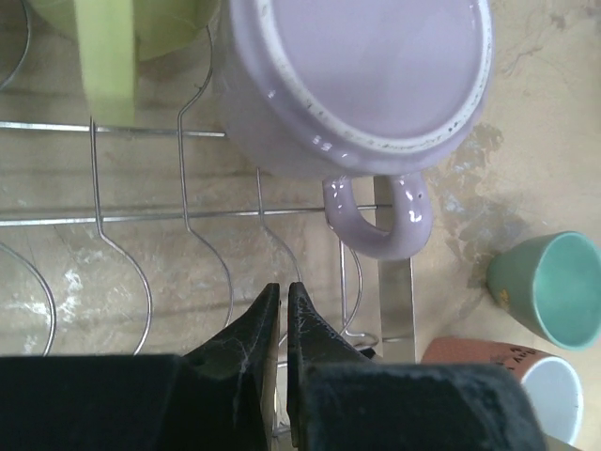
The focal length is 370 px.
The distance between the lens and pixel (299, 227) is 0.251 meters.
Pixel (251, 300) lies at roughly 0.237 meters from the camera.
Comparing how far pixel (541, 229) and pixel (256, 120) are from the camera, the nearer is pixel (256, 120).
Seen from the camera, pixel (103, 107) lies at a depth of 0.123 meters.
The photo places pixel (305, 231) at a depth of 0.252 meters.
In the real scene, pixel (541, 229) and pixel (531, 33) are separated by 0.190 meters, point to point.
